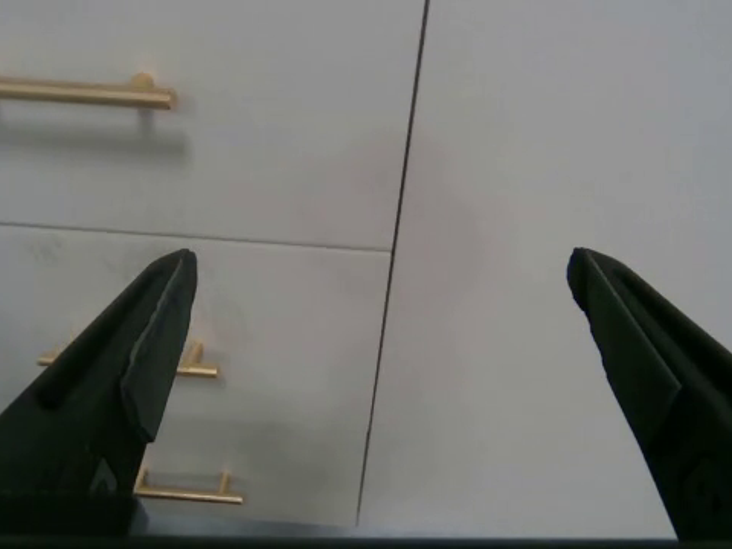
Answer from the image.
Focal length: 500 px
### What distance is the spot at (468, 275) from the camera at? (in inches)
It's roughly 14.5 in from the lens.

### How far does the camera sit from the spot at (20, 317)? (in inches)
Close to 15.5 in.

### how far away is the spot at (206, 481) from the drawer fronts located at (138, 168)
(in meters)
About 0.418 m apart.

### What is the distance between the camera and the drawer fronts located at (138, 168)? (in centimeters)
Estimated at 30.7 cm.

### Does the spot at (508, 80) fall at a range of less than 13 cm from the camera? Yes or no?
No

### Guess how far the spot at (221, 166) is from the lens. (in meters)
Approximately 0.307 m.

